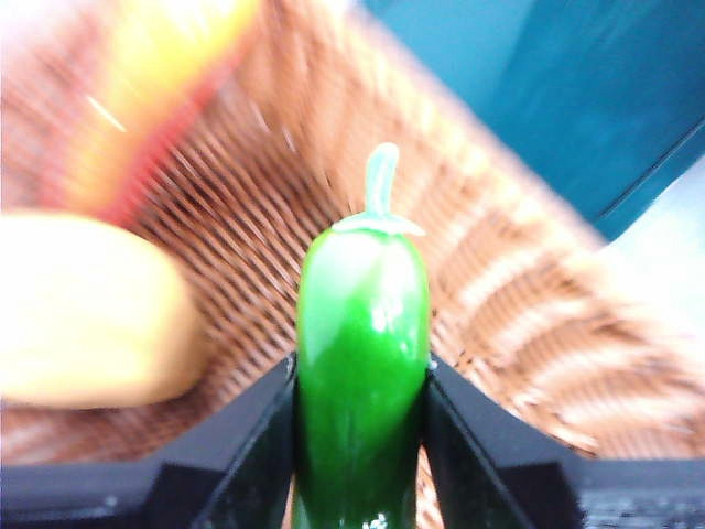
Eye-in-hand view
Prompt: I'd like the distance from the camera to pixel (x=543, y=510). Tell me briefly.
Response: 6.4 centimeters or so.

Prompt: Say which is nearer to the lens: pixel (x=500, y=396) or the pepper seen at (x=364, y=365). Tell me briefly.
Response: The pepper seen at (x=364, y=365) is closest.

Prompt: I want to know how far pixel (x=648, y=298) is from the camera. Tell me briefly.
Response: Looks like 15.5 centimeters.

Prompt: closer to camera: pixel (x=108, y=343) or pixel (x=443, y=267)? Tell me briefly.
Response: That would be pixel (x=108, y=343).

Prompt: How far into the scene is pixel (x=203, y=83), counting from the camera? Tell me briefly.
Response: Roughly 19.2 centimeters.

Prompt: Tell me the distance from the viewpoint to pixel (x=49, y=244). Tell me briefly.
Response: 15.9 centimeters from the camera.

